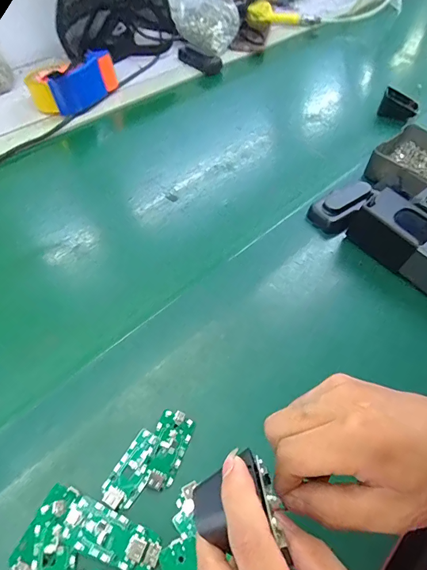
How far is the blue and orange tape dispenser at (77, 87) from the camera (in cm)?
68.1
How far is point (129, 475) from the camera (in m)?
0.318
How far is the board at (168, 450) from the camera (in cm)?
32.9
